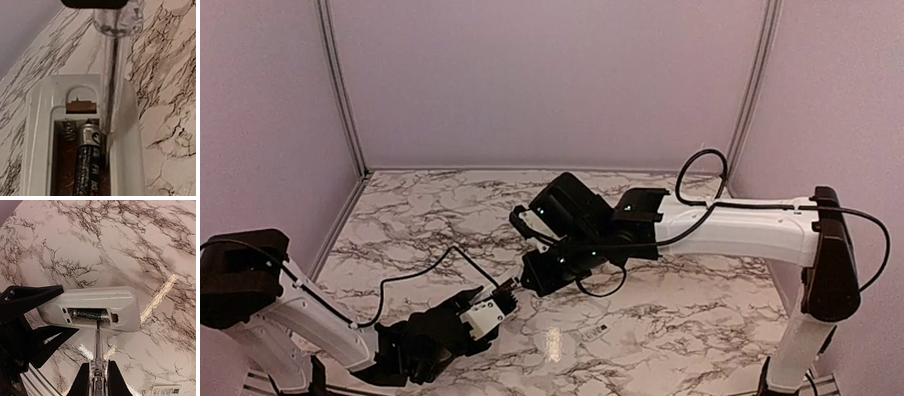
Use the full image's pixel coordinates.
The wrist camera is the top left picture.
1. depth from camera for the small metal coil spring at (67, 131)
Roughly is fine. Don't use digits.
one hundred five millimetres
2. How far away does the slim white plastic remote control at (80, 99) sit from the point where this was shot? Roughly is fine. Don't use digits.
one hundred nine millimetres
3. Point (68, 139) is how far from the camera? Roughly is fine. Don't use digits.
one hundred seven millimetres
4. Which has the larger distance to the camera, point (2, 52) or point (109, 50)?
point (2, 52)
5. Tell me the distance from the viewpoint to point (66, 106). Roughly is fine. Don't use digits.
one hundred six millimetres
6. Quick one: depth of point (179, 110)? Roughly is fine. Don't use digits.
two hundred thirteen millimetres
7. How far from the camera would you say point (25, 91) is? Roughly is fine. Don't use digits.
four hundred forty-three millimetres
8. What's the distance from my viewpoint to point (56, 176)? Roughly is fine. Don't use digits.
ninety-seven millimetres
